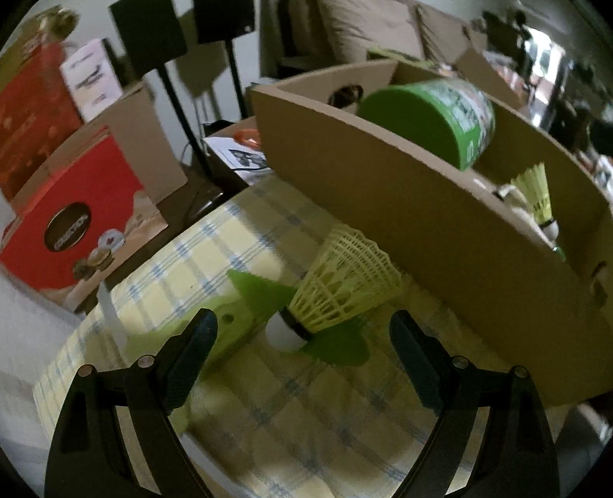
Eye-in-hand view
**Determine whether the surface at (291,438) is positioned farther from the camera than the counter @ (180,260).**
no

**camera to the yellow shuttlecock @ (344,284) distance pls
(in cm)**
12.4 cm

**Distance between the yellow shuttlecock @ (344,284) and the surface at (207,393) please
(in cm)**
11.4 cm

**The cardboard box @ (441,245) is how far from the camera in cm?**
12.3 cm

**Can you tell me whether the surface at (291,387) or the surface at (497,169) is closer to the camera?**
the surface at (291,387)

**distance from camera to the surface at (411,414) in cm?**
11.4 cm

**I'd like to know which is nearer the camera: the surface at (139,149) or the surface at (374,182).**
the surface at (374,182)

